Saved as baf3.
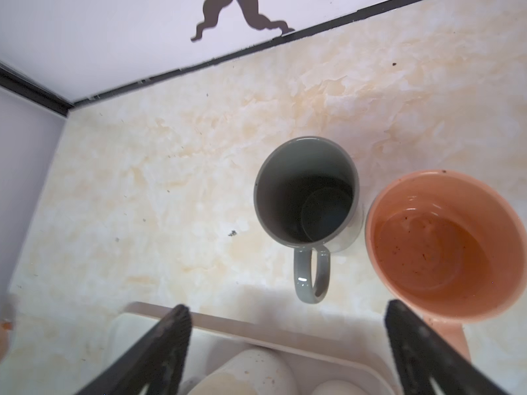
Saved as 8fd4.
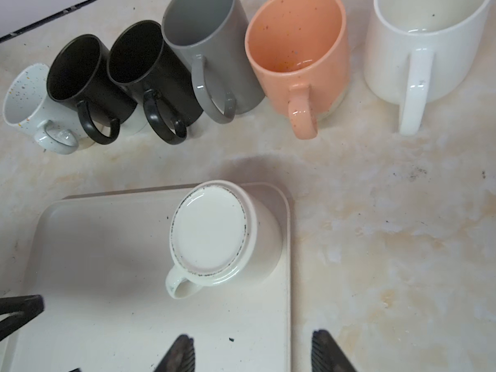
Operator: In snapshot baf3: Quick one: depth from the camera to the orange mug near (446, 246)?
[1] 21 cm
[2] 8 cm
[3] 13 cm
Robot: 1
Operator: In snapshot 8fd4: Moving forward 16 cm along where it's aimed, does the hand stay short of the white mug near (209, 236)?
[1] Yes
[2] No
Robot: 2
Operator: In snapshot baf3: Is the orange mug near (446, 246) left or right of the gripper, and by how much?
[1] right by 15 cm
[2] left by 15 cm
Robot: 1
